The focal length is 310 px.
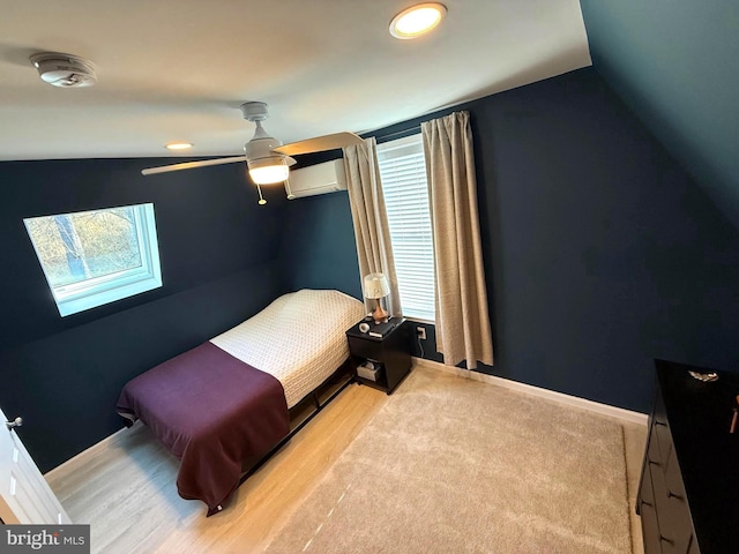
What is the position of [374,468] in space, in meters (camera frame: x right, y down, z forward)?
(0.03, 1.28, 2.08)

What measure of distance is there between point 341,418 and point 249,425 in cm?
79

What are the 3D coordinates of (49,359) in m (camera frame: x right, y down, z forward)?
(-2.44, 0.63, 2.37)

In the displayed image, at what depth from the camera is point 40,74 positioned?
84cm

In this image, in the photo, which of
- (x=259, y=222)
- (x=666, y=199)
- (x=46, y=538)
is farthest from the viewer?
(x=259, y=222)

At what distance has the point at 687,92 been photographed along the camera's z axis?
0.88 m

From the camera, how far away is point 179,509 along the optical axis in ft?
6.60

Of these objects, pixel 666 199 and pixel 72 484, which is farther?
pixel 72 484

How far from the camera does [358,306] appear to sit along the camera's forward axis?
3182mm

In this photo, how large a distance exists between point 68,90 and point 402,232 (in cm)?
226

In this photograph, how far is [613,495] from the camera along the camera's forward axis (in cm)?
170

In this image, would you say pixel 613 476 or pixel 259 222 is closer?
pixel 613 476

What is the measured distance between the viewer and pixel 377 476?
2023 mm

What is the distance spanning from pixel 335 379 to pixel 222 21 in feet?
9.41

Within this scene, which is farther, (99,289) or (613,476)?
(99,289)

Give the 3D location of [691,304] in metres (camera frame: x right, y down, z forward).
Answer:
(1.85, 0.16, 1.79)

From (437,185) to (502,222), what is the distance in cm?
56

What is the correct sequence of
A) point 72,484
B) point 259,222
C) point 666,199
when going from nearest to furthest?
point 666,199
point 72,484
point 259,222

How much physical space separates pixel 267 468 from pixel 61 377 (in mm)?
1786

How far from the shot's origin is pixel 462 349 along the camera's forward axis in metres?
2.72

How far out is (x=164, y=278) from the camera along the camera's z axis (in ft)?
9.43

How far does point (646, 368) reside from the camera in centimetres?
203

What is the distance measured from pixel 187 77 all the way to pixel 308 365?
2.01 metres
